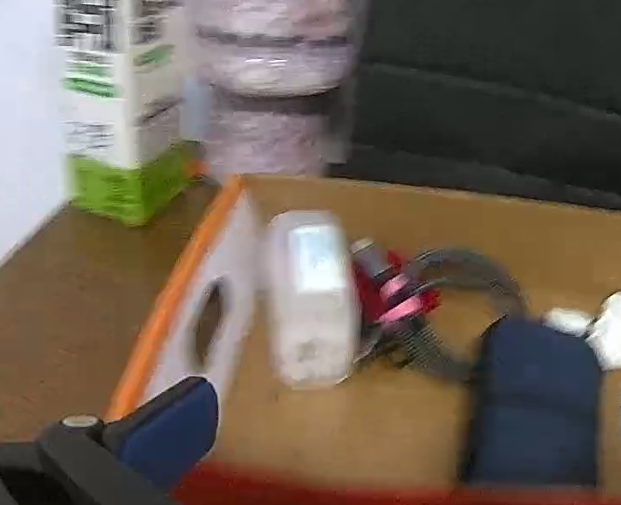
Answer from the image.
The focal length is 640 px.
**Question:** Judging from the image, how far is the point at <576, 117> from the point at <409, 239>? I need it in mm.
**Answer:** 149 millimetres

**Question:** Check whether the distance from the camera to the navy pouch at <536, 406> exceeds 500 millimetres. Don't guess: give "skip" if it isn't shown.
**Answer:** no

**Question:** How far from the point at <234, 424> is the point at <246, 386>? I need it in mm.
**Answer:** 26 millimetres

